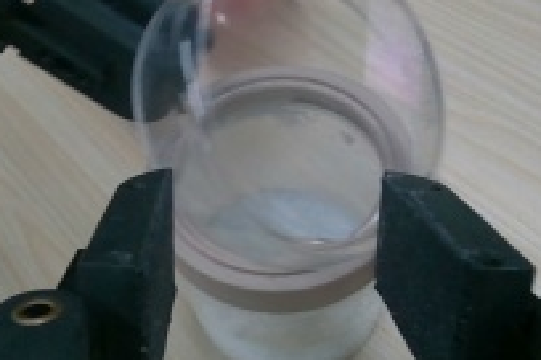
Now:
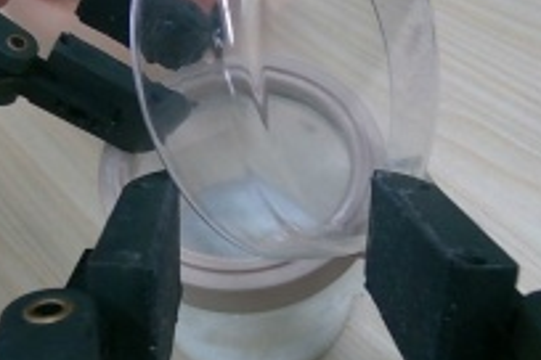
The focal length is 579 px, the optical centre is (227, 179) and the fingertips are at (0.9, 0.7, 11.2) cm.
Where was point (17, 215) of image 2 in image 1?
[62, 217]
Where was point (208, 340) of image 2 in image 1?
[239, 337]
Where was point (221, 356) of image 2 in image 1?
[253, 353]
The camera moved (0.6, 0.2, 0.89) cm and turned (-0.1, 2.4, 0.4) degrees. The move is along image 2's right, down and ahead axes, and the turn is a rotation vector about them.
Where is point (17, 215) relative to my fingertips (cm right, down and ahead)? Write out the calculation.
Same point in image 1: (62, 217)
Lens distortion: small
With the camera's turn undone = (62, 217) rotated by (0.1, -2.4, -0.4) degrees = (36, 218)
Shift in x = 36 - 17 = 19 px
Pixels from centre = 36 - 227 = -191 px
Depth = (focal length · move right - pixels from centre · move ahead) / shift = (579 · 0.6 - (-191) · 0.89) / 19 = (347.4 - (-169.99)) / 19 = 517.39 / 19 = 27.2 cm
Right of the camera = (x - centre x) · depth / focal length = (17 - 227) · 27.2 / 579 = -9.9 cm
Down from the camera = (y - centre y) · depth / focal length = (215 - 179) · 27.2 / 579 = 1.7 cm
Offset = (right, down, depth) - fingertips = (-9.9, 1.7, 27.2) - (0.9, 0.7, 11.2) = (-10.8, 1.0, 16.0) cm
Between the fingers? no
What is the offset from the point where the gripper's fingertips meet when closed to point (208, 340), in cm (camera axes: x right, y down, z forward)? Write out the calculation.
Same point in image 1: (239, 337)
Lens distortion: small
With the camera's turn undone = (239, 337) rotated by (0.1, -2.4, -0.4) degrees = (216, 336)
Shift in x = 216 - 208 = 8 px, too small to triangulate
Estimated depth ≈ 18.3 cm
Right of the camera = (x - centre x) · depth / focal length = (208 - 227) · 18.3 / 579 = -0.6 cm
Down from the camera = (y - centre y) · depth / focal length = (340 - 179) · 18.3 / 579 = 5.1 cm
Offset = (right, down, depth) - fingertips = (-0.6, 5.1, 18.3) - (0.9, 0.7, 11.2) = (-1.5, 4.4, 7.1) cm
Between the fingers? no
